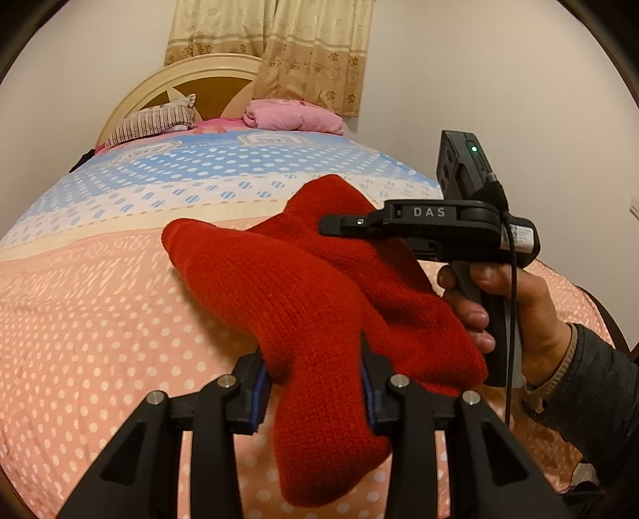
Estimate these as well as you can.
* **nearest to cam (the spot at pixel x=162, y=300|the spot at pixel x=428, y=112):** the spot at pixel x=162, y=300
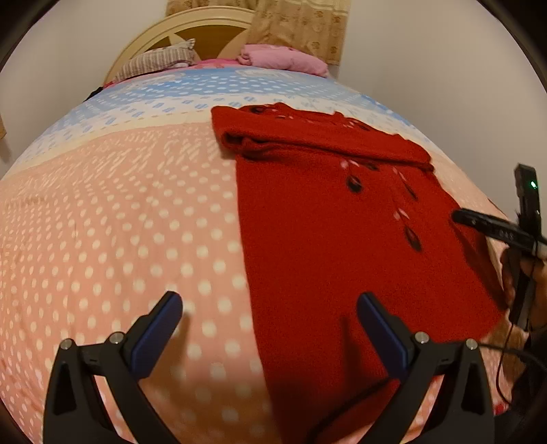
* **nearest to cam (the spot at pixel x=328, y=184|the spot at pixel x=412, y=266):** the spot at pixel x=412, y=266
